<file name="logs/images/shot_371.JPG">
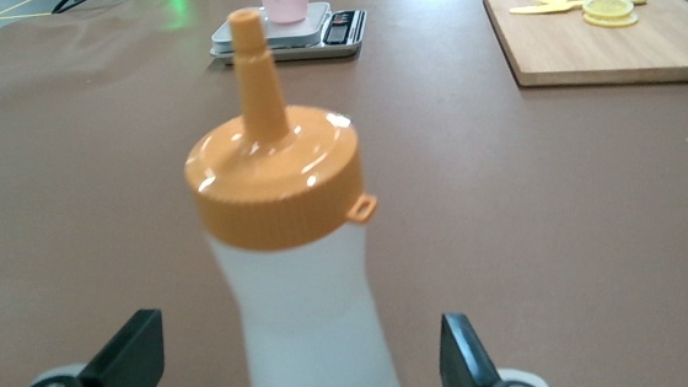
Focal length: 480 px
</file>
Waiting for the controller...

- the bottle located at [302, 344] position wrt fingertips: 0.1 cm left, then 0.7 cm down, then 0.2 cm back
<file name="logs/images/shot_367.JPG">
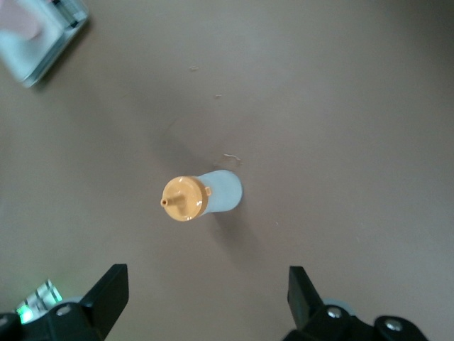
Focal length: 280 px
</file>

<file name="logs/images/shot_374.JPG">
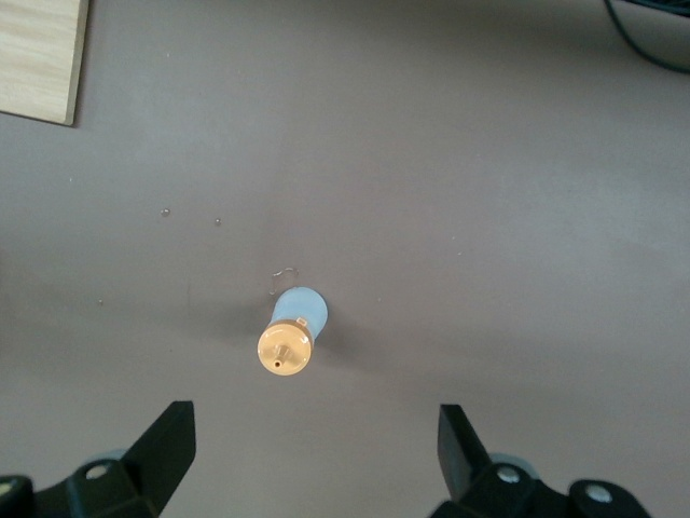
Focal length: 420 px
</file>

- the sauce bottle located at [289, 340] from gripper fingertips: 24.6 cm
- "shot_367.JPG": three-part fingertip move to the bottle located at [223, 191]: 0.5 cm right, then 0.5 cm up, then 22.9 cm forward
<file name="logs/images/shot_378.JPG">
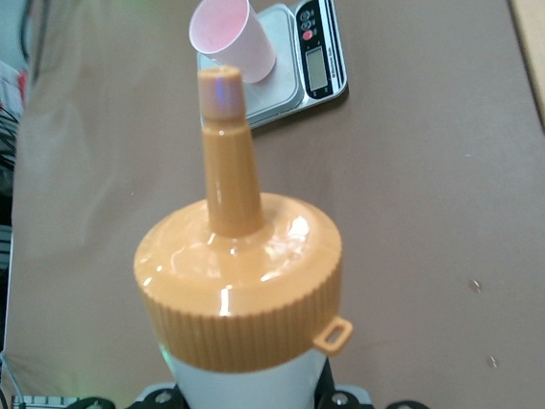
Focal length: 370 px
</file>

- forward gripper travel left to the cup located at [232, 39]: 26.6 cm
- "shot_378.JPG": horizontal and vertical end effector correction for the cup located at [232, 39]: 4.7 cm left, then 23.9 cm up
